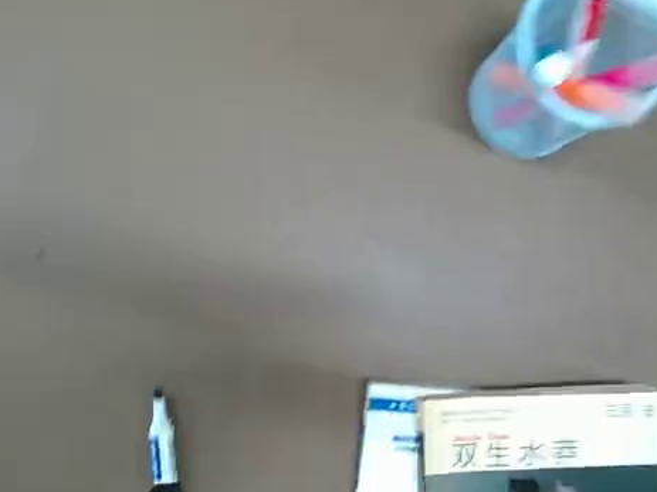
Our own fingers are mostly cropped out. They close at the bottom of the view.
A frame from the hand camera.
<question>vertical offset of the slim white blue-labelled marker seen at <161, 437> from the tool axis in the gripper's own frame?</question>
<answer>6.3 cm down.</answer>
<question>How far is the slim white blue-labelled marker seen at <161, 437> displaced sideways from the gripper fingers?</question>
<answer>13.6 cm left.</answer>
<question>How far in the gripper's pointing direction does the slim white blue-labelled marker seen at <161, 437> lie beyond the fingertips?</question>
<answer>19.4 cm.</answer>
